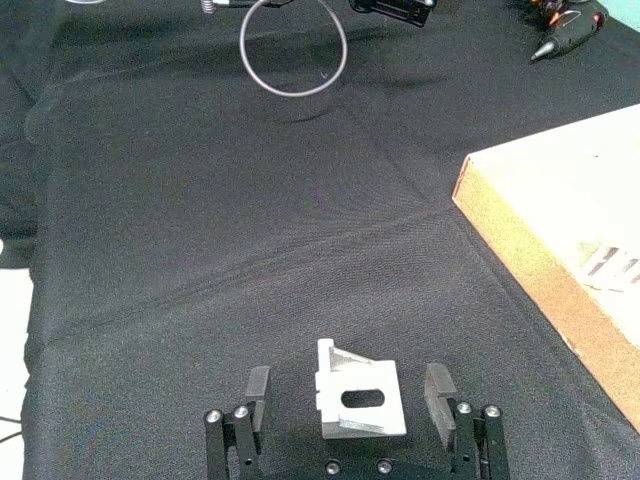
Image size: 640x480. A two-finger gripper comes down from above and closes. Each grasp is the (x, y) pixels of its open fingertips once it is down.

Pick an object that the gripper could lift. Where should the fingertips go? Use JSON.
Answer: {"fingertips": [[267, 427], [418, 362]]}

